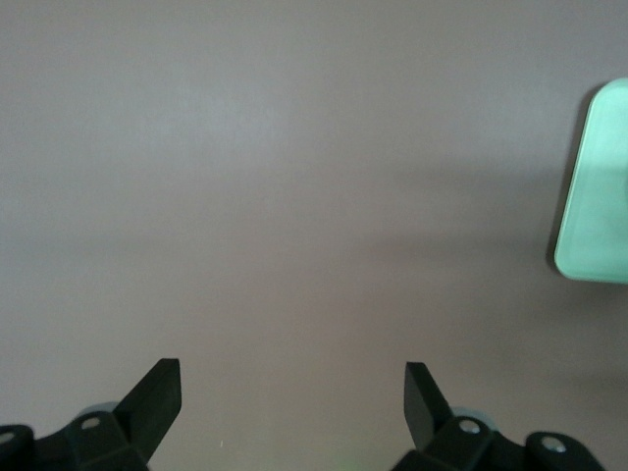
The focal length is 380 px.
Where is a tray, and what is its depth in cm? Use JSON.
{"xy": [597, 195], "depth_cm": 51.9}
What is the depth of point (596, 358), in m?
0.58
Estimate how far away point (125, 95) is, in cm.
52.5
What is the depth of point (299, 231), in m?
0.56
